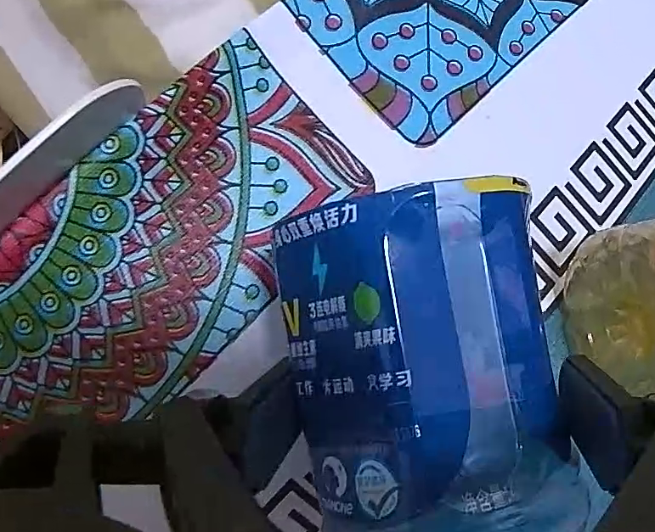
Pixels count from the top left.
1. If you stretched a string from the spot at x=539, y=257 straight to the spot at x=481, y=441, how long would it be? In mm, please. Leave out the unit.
94
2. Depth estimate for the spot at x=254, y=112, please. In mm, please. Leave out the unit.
181
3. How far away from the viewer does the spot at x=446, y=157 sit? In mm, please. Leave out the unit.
192
